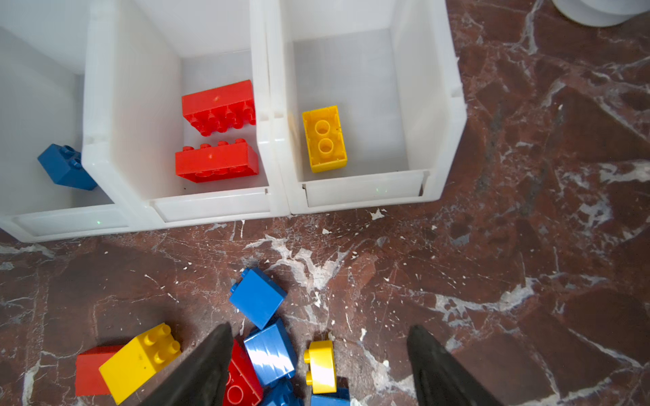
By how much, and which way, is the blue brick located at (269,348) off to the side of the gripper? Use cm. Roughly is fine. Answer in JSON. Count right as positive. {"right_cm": -4}
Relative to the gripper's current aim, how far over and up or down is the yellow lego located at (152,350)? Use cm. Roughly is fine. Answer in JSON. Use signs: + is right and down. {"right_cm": -13, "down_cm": 10}
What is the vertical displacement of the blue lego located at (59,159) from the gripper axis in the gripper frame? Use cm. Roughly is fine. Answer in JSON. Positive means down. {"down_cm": -3}
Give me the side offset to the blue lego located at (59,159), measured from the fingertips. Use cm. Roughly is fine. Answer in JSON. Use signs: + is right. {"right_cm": -23}
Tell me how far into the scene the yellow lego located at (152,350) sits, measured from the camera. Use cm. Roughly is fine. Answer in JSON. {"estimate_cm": 19}
